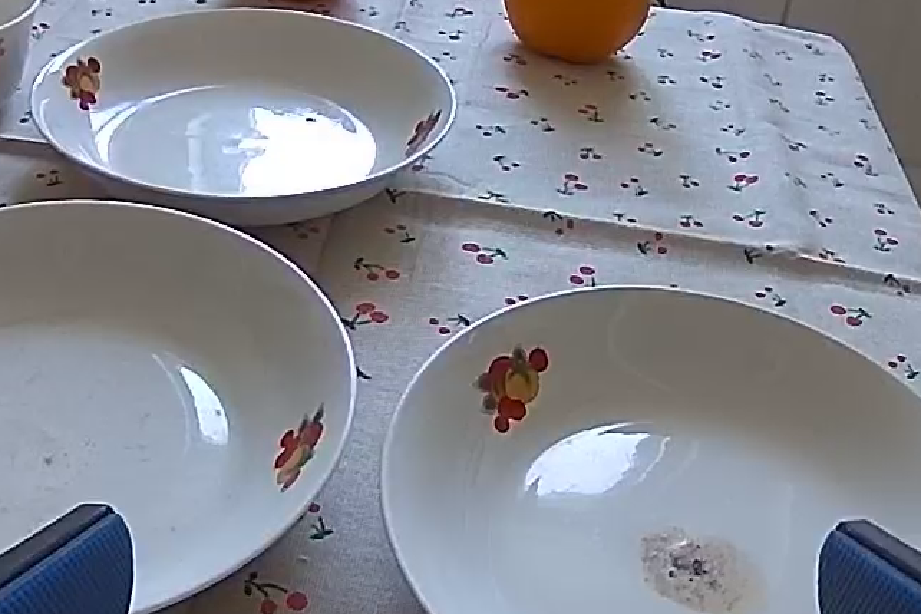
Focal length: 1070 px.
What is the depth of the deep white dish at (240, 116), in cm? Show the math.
True span ~ 17.5 cm
Opposite edges: (35, 117), (452, 117)
Span in the image = 452 - 35 = 417 px
Distance = focal length * true span / span in the image = 1070 * 17.5 / 417 = 44.9 cm
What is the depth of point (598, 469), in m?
0.324
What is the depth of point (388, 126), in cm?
47.1
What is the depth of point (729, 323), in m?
0.353
